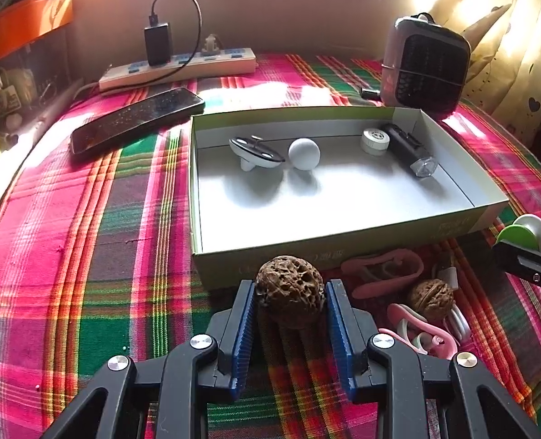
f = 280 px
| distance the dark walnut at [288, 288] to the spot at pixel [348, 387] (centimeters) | 4.7 |
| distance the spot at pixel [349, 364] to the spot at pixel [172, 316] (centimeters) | 10.9 |
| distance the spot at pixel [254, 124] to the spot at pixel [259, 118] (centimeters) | 0.7 |
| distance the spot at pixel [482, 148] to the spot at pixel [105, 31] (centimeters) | 70.3 |
